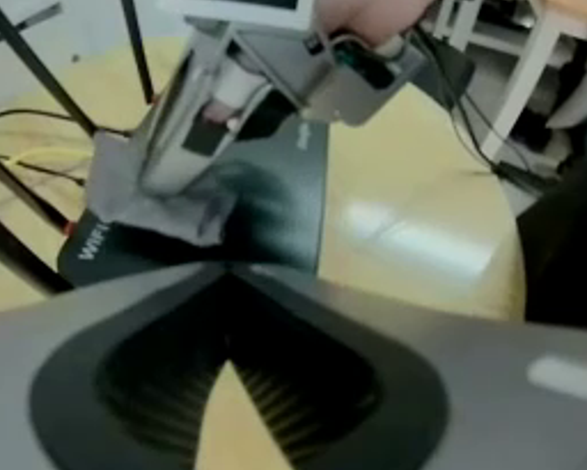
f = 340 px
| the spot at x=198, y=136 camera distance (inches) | 6.5 |
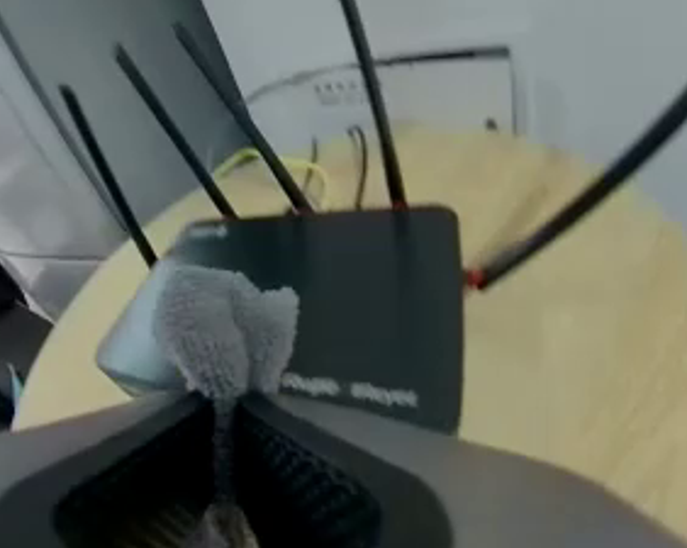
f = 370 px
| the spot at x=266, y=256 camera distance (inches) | 11.1 |
